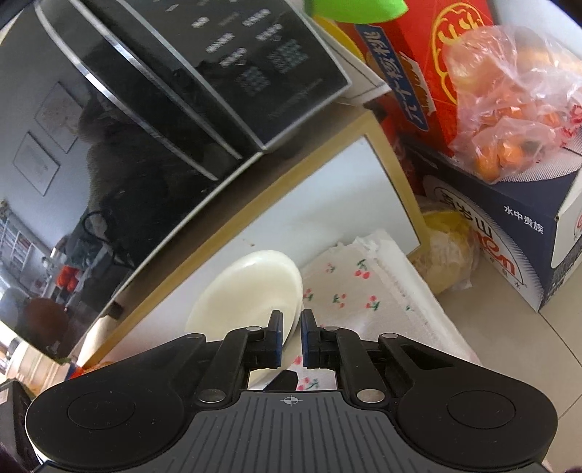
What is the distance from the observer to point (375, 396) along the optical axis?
5.5 cm

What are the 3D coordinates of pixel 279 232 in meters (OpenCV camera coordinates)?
(-0.012, -0.018, 0.261)

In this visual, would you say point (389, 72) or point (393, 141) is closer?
point (389, 72)

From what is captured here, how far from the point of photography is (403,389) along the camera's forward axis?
6.1cm

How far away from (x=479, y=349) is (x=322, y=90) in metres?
0.456

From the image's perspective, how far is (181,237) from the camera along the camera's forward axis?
28.6cm

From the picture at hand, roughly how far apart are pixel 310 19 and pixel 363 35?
0.712 feet

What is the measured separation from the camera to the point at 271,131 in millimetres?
165

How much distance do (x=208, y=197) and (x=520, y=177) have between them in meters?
0.352

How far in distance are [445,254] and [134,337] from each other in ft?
1.580

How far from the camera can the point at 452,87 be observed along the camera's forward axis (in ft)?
0.884

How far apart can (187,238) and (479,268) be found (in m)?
0.498

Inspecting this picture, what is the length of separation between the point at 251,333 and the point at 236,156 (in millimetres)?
119

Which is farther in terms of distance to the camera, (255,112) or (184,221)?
(184,221)

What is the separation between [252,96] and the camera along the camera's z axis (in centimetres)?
14.9

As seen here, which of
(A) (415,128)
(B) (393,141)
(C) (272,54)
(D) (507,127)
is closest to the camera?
(C) (272,54)

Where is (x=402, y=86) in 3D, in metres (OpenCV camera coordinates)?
(0.159, -0.238, 0.318)

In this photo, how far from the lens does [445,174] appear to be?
0.379 m

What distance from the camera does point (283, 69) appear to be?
142 mm

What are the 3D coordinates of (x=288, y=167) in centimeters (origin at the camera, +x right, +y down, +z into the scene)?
(-0.3, -7.4, 23.5)

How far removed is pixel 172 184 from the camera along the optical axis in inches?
6.89

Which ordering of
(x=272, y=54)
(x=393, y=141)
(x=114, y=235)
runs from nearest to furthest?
(x=272, y=54)
(x=114, y=235)
(x=393, y=141)
